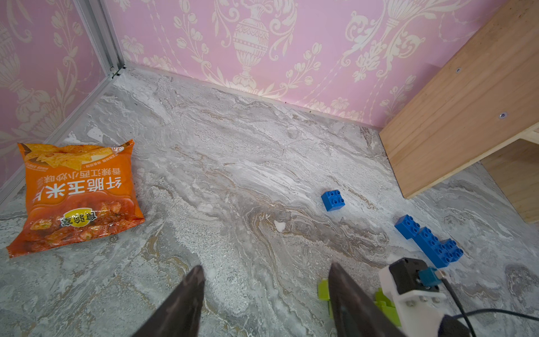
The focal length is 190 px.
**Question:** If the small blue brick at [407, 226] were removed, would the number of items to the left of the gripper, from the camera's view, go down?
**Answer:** no

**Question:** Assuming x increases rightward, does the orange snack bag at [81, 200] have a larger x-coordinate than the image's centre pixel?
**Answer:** no

